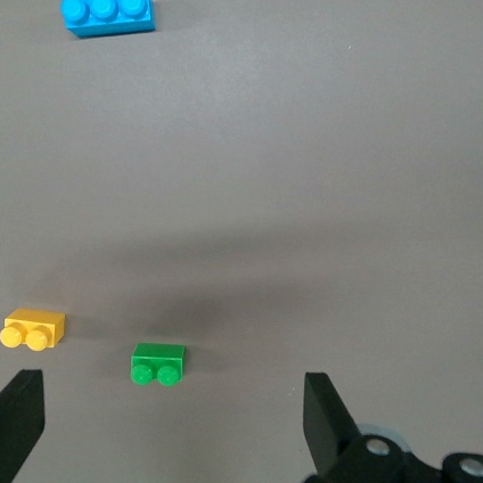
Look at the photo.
| left-right and up-down from the gripper's centerline to the blue three-stud brick at (103, 13) | Left: 97 mm, then up: 248 mm. |
| sideways move to the yellow block | Left: 195 mm. |
| fingertip-to-green two-stud brick at (158, 362) lateral offset | Left: 45 mm. |
| fingertip plane to the green two-stud brick at (158, 362) | 362 mm. |
